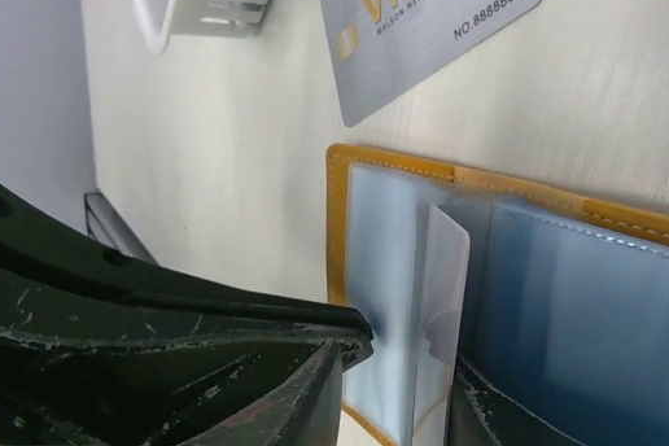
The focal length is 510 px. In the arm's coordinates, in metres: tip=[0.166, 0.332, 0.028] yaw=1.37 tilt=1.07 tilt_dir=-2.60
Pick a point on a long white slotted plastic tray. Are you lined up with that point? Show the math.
Long white slotted plastic tray: pixel (218, 3)
Spot straight below the gripper: (415, 348)
Gap right in the image ≈ -0.093 m
Gap up in the image ≈ 0.120 m
Image right, in the arm's axes = (cos(yaw), sin(yaw)) = (cos(1.37), sin(1.37)) = (0.199, 0.980)
Image up, in the arm's axes = (-sin(yaw), cos(yaw)) = (-0.980, 0.199)
Move = gap right × image right + gap up × image up = -0.093 × (0.199, 0.980) + 0.120 × (-0.980, 0.199) = (-0.136, -0.067) m
New position = tip + move = (0.166, 0.332) + (-0.136, -0.067) = (0.030, 0.265) m
Length of the move = √((-0.136)² + (-0.067)²) = 0.152 m
Lined up (within 0.02 m)? 0.152 ≥ 0.02, so no
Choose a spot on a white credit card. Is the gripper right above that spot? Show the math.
White credit card: pixel (397, 25)
Spot straight below the gripper: (415, 348)
Gap right in the image ≈ -0.013 m
Gap up in the image ≈ 0.097 m
Image right, in the arm's axes = (cos(yaw), sin(yaw)) = (cos(1.37), sin(1.37)) = (0.199, 0.980)
Image up, in the arm's axes = (-sin(yaw), cos(yaw)) = (-0.980, 0.199)
Move = gap right × image right + gap up × image up = -0.013 × (0.199, 0.980) + 0.097 × (-0.980, 0.199) = (-0.098, 0.007) m
New position = tip + move = (0.166, 0.332) + (-0.098, 0.007) = (0.068, 0.339) m
Length of the move = √((-0.098)² + 0.007²) = 0.098 m
Lined up (within 0.02 m)? 0.098 ≥ 0.02, so no
